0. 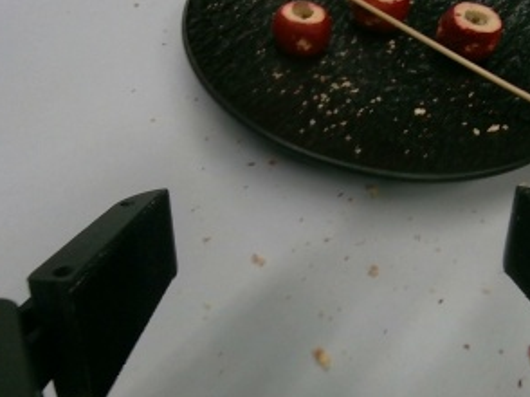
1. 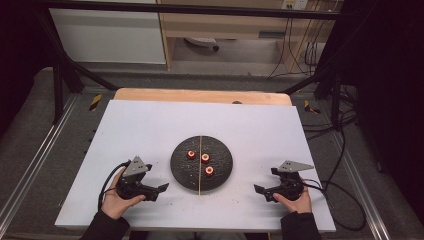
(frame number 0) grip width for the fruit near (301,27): 29mm
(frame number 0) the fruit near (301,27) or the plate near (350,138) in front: The plate
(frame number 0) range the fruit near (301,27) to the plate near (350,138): 65mm
